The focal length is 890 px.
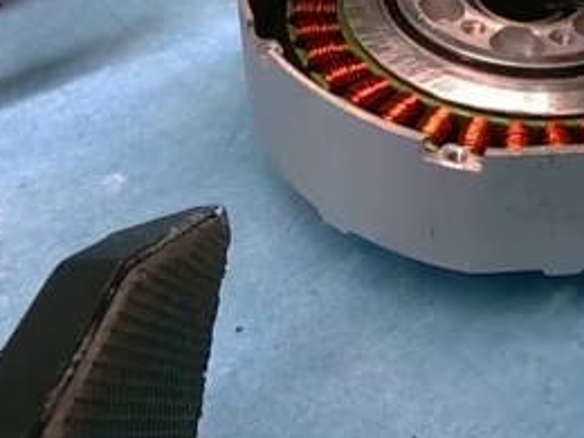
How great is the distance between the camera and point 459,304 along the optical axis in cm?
13.4

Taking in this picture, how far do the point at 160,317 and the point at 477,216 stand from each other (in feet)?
0.155

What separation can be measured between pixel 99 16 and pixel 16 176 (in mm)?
48

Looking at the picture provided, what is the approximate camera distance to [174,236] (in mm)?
94

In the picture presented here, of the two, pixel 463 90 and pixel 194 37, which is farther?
pixel 194 37

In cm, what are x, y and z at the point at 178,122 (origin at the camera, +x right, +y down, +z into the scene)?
(-2.0, -1.8, 16.7)

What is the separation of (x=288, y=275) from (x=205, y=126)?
1.54 inches

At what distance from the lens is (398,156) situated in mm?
115

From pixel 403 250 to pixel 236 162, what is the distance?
4.3cm

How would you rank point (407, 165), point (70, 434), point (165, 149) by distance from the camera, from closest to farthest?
1. point (70, 434)
2. point (407, 165)
3. point (165, 149)

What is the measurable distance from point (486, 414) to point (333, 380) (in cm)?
2.2

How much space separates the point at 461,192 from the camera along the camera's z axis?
11.5 cm

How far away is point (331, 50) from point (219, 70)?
0.159ft

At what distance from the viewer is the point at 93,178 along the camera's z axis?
15.9 centimetres

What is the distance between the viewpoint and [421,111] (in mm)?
123

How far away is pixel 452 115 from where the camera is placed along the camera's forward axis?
4.78 inches

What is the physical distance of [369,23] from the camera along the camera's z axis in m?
0.135

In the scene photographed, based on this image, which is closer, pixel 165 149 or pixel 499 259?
pixel 499 259

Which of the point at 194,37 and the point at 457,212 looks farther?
the point at 194,37

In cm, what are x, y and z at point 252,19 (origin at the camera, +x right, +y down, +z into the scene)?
(-0.6, -3.1, 13.5)

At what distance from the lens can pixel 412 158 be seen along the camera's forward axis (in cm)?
11.4

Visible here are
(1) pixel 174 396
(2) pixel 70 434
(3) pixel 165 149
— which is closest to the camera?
(2) pixel 70 434

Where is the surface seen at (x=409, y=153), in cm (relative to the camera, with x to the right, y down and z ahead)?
(1.5, -0.8, 11.4)
